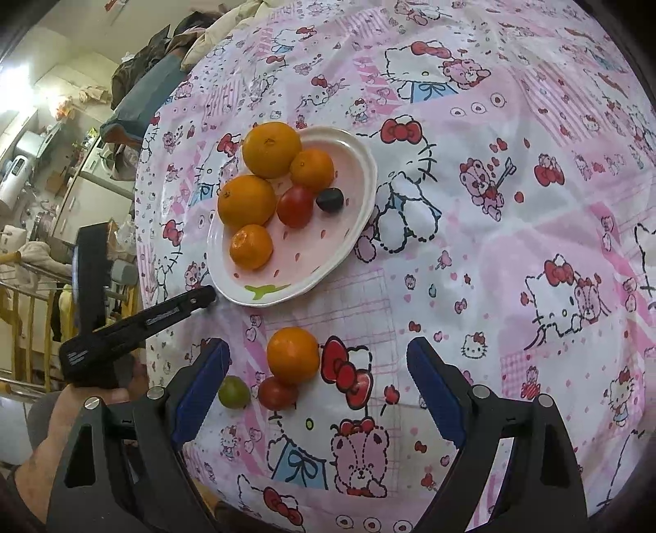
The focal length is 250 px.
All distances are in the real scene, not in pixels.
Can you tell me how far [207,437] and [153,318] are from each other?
156 mm

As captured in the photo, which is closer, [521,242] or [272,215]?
[521,242]

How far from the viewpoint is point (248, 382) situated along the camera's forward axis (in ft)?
0.724

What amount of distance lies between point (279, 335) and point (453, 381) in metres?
0.135

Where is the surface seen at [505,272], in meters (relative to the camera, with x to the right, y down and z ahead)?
(0.124, 0.000, 0.134)

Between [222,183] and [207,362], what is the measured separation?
0.298 m

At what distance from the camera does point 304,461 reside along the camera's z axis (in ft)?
0.515

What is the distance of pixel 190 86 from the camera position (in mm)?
414

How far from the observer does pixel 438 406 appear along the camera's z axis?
74 mm

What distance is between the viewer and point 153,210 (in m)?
0.425

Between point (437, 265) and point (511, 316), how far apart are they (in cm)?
6.2

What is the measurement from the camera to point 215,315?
0.857 feet

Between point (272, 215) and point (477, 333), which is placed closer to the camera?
point (477, 333)

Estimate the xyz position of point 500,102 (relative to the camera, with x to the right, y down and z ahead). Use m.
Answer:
(0.163, -0.152, 0.141)

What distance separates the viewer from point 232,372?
0.759 ft

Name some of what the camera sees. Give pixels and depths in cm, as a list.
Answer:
- pink Hello Kitty cloth [512,230]: 14.2 cm
- oranges [246,201]: 23.1 cm
- red tomato [278,392]: 17.9 cm
- green fruit [233,392]: 20.3 cm

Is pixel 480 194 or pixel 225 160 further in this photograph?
pixel 225 160

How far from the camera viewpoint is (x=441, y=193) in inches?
6.73
